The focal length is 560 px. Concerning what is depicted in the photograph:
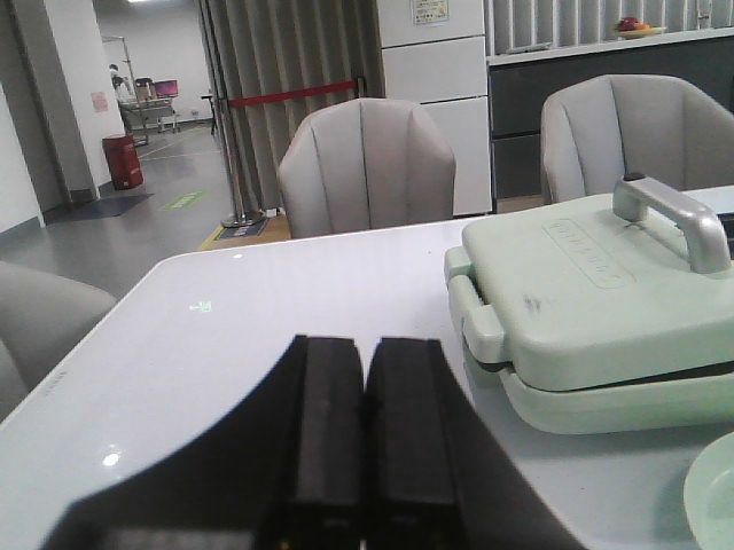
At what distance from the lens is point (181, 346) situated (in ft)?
2.00

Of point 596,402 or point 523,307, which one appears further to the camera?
point 523,307

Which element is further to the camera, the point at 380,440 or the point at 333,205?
the point at 333,205

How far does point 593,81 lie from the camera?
137.3cm

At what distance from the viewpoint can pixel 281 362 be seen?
103 mm

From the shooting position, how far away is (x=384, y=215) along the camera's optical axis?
1638 millimetres

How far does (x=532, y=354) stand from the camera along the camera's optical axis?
1.146 ft

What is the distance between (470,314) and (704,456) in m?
0.17

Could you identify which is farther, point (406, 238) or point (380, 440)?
point (406, 238)

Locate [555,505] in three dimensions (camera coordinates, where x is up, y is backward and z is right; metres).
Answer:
(-0.154, -0.341, 0.113)

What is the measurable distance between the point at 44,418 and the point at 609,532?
466 mm

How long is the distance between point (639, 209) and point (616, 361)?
17.6 centimetres

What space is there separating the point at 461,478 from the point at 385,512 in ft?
0.04

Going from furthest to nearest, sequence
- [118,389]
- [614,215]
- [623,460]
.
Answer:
[118,389] > [614,215] > [623,460]

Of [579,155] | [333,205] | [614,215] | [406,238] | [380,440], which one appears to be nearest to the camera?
[380,440]

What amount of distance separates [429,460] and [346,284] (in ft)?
2.12

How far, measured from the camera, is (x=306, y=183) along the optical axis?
1558mm

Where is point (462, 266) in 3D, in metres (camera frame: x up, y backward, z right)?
(-0.015, -0.498, 0.084)

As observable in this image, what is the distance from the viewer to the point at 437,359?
0.10 meters

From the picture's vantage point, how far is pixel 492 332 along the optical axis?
38.2 centimetres

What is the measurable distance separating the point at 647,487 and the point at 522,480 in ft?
1.09

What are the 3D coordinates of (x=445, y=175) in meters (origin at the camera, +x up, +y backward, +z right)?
(0.196, -1.496, 0.206)

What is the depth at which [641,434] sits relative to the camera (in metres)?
0.39
